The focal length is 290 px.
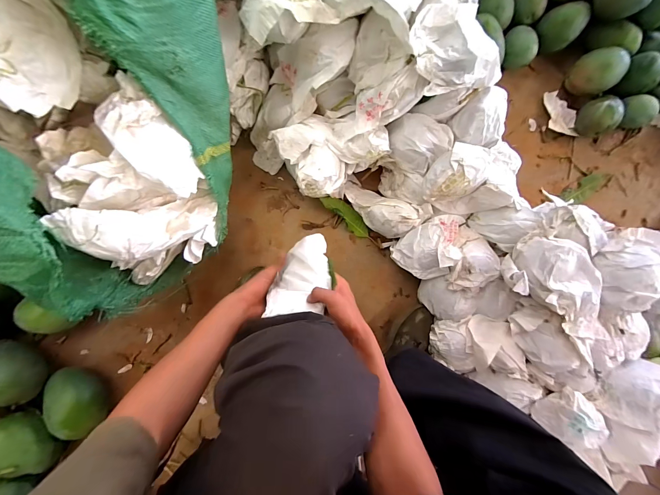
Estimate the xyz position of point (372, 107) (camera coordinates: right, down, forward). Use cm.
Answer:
(8.8, -29.0, 59.1)

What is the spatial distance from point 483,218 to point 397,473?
54.2 centimetres

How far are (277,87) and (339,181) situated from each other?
0.840ft

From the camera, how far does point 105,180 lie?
435 millimetres

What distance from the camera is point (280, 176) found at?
2.328 ft

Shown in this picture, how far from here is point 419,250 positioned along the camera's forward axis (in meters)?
0.659

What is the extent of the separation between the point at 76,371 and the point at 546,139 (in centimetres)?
130.1

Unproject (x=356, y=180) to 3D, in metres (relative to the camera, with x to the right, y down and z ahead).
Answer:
(0.069, -0.171, 0.735)

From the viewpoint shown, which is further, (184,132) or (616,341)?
(616,341)

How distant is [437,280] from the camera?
0.685m

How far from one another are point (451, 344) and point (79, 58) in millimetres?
856

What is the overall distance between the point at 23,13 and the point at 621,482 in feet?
4.603

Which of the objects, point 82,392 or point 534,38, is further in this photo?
point 534,38

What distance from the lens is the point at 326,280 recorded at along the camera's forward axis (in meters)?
0.494

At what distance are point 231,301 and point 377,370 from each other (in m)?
0.262

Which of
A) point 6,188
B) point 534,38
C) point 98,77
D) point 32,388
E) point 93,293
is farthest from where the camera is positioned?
point 534,38

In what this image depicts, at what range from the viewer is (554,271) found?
57.7 centimetres

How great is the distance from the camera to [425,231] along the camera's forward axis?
667 mm

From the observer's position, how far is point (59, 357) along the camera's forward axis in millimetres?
624

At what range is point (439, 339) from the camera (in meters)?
0.681

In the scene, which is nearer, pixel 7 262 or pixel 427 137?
pixel 7 262

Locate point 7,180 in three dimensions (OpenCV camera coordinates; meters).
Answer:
(-0.397, -0.082, 0.352)

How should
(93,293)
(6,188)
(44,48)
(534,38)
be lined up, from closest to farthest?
(6,188) → (44,48) → (93,293) → (534,38)
